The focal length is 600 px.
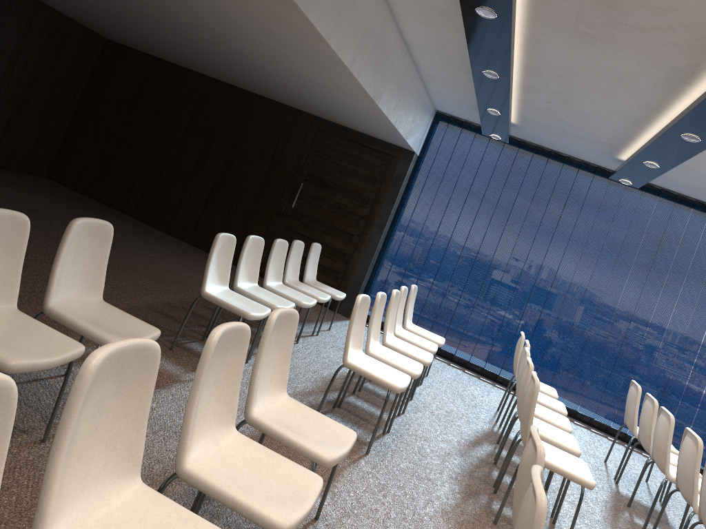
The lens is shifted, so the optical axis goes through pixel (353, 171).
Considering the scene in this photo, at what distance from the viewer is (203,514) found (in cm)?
261

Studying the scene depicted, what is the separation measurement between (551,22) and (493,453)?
11.4 feet

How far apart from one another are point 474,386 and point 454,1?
4.78 meters

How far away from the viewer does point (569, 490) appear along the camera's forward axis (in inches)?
191

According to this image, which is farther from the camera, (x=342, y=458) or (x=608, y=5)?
(x=608, y=5)

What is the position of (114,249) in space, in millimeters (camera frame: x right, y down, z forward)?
(-2676, 874, 6787)

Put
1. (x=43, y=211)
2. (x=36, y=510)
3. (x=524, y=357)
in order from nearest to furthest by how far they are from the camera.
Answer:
(x=36, y=510) → (x=524, y=357) → (x=43, y=211)

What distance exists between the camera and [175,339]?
14.4ft

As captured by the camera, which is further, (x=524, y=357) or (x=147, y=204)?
(x=147, y=204)

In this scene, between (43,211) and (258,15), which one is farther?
(43,211)

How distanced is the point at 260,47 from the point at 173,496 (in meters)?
3.74

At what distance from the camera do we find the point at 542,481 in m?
4.80

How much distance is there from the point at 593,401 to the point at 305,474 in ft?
21.1

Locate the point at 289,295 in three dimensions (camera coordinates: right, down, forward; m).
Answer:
(-0.59, 1.15, 5.56)

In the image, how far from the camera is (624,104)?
205 inches

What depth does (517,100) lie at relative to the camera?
253 inches

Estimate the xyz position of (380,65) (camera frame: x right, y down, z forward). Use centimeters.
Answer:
(26, -97, 554)

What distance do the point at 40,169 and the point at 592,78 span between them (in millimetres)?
8337

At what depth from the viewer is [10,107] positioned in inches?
339

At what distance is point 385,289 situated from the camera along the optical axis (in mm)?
8398

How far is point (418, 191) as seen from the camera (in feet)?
27.9

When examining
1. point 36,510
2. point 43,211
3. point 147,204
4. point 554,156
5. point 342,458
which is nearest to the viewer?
point 36,510

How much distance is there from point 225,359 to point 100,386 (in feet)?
2.41
